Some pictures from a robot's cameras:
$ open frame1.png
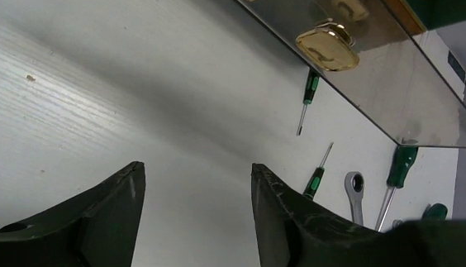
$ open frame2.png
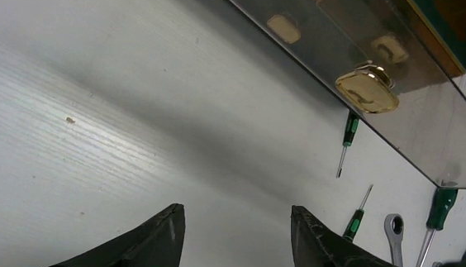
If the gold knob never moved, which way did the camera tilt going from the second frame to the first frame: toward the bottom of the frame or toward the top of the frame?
toward the bottom of the frame
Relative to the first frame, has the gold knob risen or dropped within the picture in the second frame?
dropped
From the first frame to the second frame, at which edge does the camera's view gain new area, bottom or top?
top
